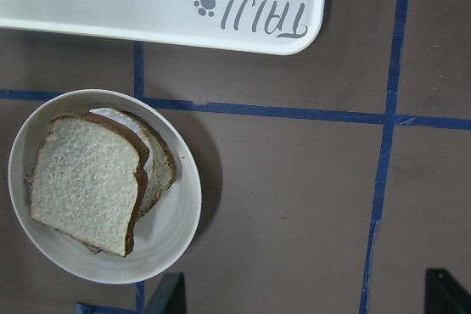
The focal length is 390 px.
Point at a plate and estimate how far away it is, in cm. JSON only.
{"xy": [165, 231], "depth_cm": 41.5}
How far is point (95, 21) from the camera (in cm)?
38.0
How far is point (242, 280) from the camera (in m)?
0.423
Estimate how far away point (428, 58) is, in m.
0.360
